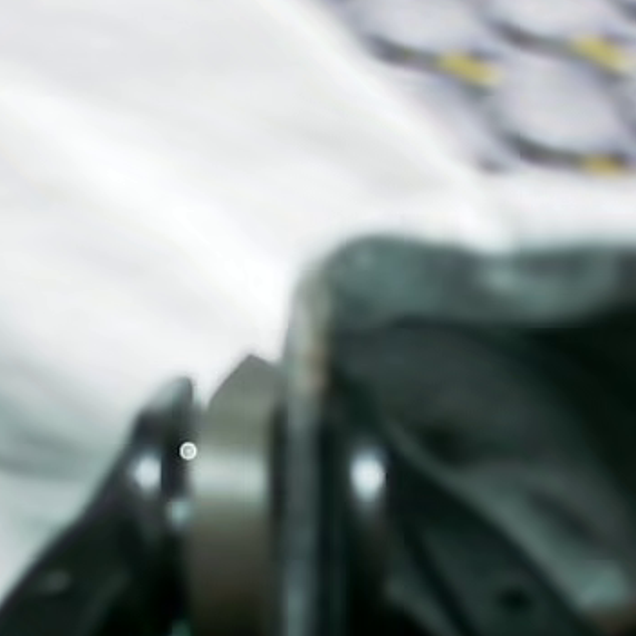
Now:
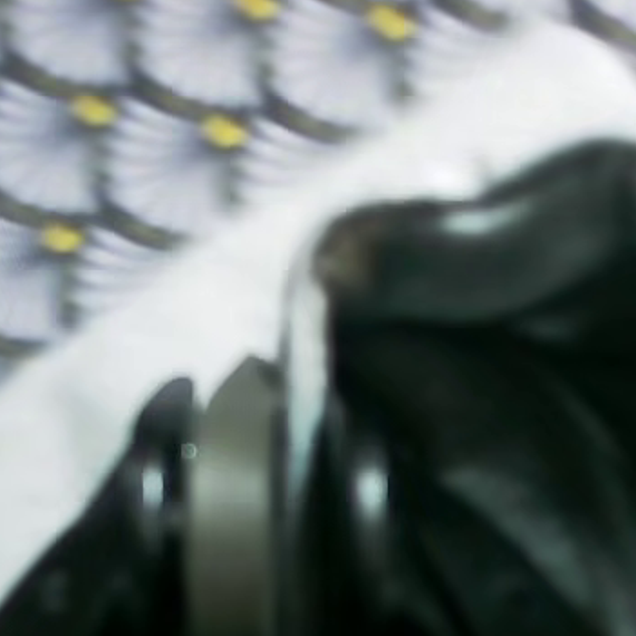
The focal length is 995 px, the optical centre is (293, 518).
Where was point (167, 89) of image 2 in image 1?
out of view
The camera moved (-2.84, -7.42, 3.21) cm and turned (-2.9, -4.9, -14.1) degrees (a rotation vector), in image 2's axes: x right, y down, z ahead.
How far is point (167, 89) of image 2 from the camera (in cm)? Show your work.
Same point in image 1: out of view, so can't triangulate
Depth by eye ≈ 19.4 cm
